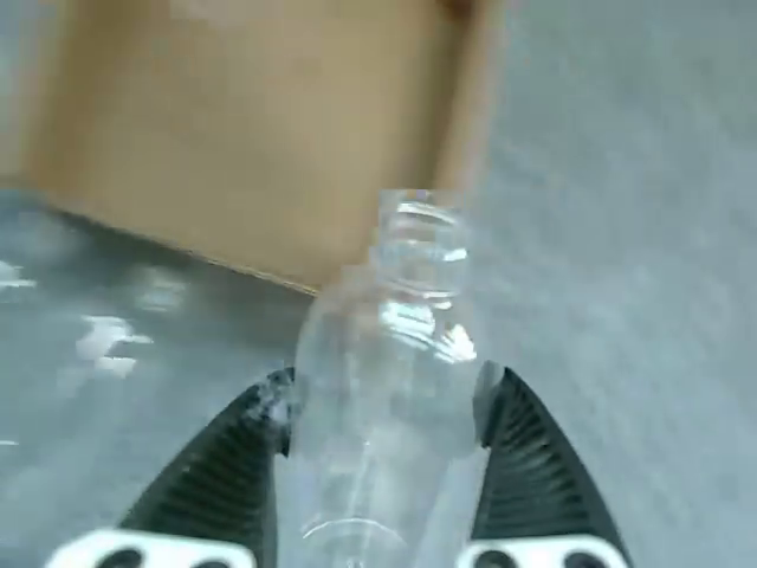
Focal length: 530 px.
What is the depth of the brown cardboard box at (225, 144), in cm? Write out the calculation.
Physical span: about 18.6 cm
Opposite edges: (21, 144), (483, 144)
Span in pixels = 483 - 21 = 462 px
Depth = focal length * physical span / span in pixels = 530 * 18.6 / 462 = 21.3 cm
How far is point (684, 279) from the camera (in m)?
0.25
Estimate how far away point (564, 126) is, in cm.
25.0
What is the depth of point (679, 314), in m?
0.25
